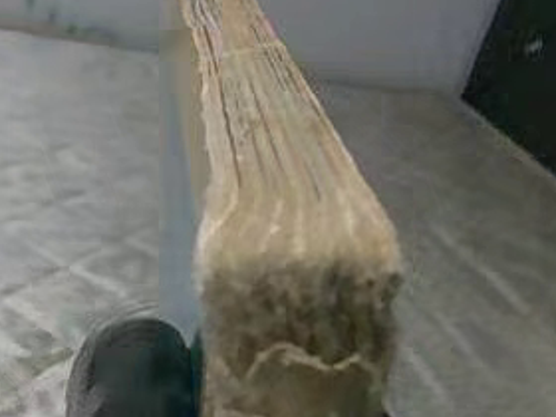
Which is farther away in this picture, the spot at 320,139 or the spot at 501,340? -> the spot at 501,340
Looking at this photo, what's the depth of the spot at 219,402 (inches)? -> 2.2 inches
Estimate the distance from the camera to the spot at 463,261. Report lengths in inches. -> 41.3 inches
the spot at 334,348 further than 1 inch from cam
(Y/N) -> Y
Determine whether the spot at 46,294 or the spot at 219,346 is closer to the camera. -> the spot at 219,346
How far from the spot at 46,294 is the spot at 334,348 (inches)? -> 28.1 inches
